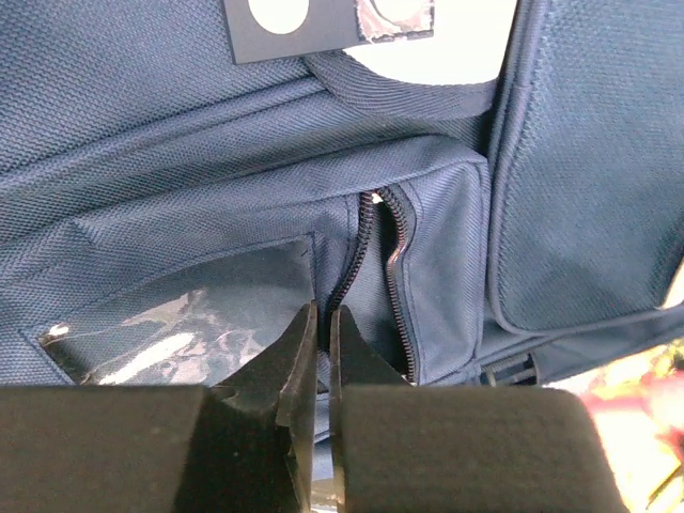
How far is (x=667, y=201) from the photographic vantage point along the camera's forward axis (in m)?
0.18

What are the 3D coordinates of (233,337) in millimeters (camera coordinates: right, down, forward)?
(-41, 28, 153)

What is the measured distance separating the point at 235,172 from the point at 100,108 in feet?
0.13

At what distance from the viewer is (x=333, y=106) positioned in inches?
5.07

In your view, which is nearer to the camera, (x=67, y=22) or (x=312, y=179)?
(x=67, y=22)

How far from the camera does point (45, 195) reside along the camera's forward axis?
110 millimetres

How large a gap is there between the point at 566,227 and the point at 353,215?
0.10 metres

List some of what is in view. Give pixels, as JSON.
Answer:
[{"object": "clear window pocket", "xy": [182, 321]}]

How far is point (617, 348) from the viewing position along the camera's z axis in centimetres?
24.3

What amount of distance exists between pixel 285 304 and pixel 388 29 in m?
0.10

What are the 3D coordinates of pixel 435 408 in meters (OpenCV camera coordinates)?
(0.007, 0.011, 0.032)

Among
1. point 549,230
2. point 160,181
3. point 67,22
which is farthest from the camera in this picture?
point 549,230

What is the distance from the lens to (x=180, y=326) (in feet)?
0.47

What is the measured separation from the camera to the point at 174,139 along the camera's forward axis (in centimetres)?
11.7

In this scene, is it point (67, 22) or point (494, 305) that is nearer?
point (67, 22)

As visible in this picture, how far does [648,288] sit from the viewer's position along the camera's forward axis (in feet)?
0.69

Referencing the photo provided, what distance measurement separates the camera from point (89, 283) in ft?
0.41

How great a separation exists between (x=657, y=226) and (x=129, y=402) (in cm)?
22.5
